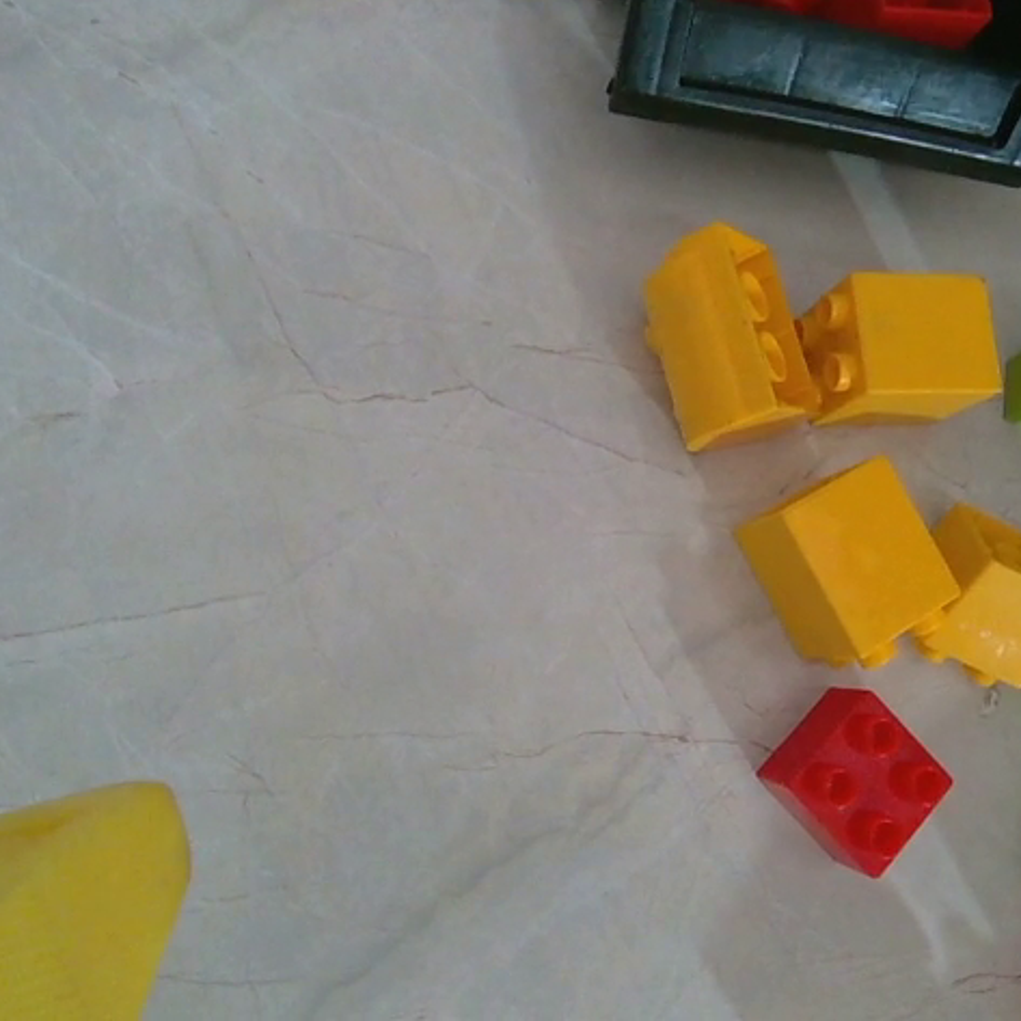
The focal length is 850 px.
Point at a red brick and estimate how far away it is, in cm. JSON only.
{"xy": [855, 778], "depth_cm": 19.7}
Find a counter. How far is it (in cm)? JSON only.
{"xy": [249, 417], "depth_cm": 20.2}
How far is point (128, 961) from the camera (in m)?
0.083
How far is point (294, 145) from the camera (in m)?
0.216
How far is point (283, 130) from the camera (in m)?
0.216
